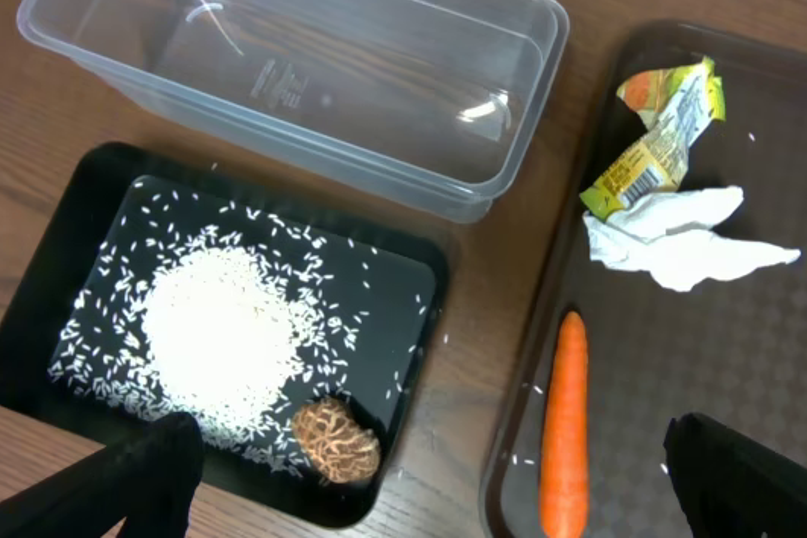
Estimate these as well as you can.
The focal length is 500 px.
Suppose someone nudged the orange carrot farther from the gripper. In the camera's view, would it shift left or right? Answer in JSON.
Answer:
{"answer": "right"}
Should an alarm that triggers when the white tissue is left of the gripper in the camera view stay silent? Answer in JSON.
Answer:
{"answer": "yes"}
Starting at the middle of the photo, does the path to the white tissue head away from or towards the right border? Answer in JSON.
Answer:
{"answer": "towards"}
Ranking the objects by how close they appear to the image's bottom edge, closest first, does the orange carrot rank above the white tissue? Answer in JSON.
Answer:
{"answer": "yes"}
